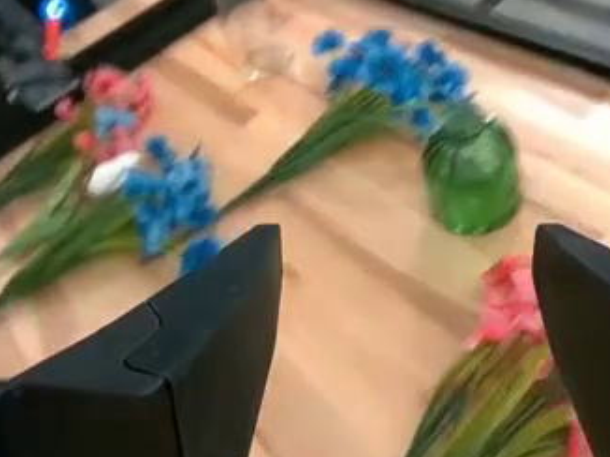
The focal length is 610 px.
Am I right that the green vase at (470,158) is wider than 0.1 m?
No
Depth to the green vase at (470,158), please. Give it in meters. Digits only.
0.381
